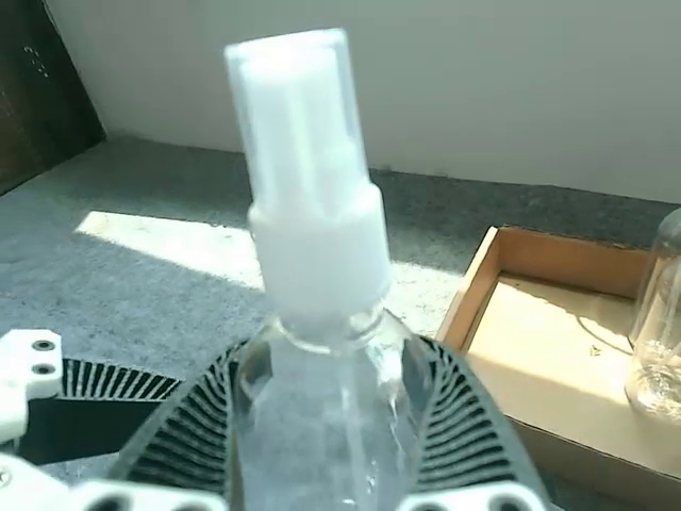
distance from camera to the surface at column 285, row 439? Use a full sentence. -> The surface at column 285, row 439 has a depth from the camera of 10.1 centimeters.
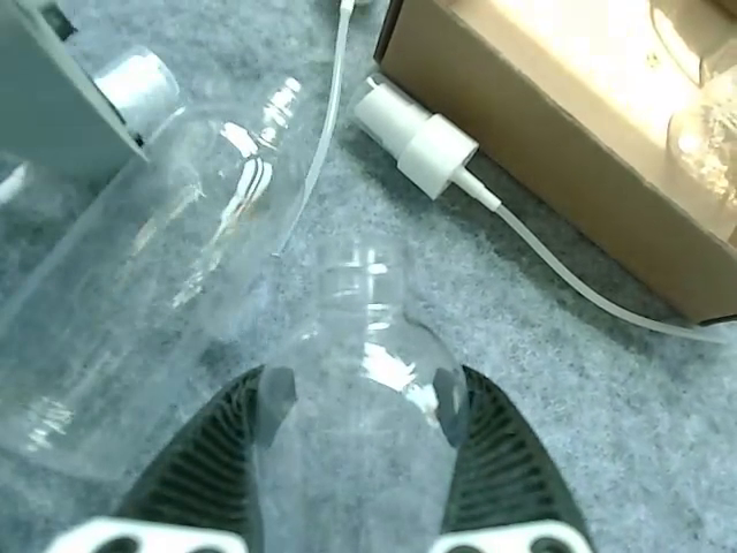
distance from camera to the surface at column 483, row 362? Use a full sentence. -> The surface at column 483, row 362 has a depth from the camera of 16.5 centimeters.
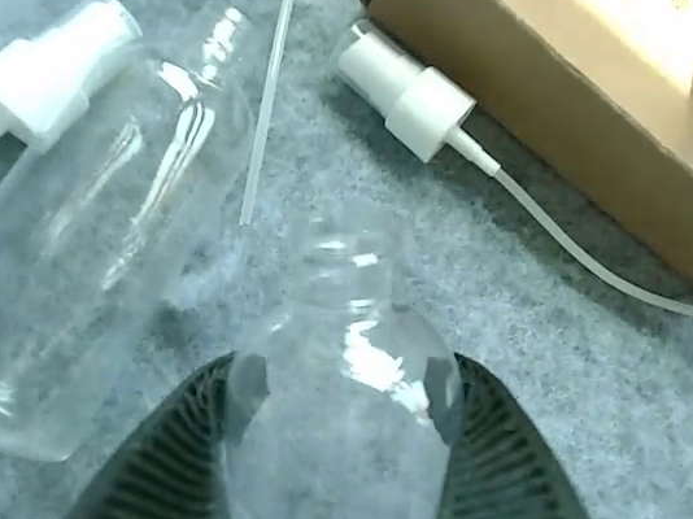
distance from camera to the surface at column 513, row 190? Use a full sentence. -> The surface at column 513, row 190 has a depth from the camera of 17.8 centimeters.
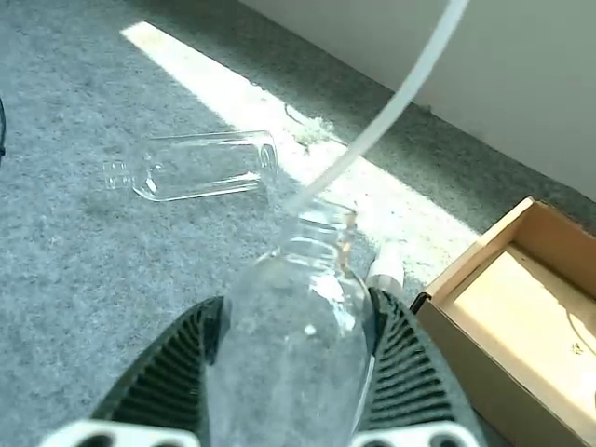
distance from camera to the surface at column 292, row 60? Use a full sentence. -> The surface at column 292, row 60 has a depth from the camera of 49.6 centimeters.
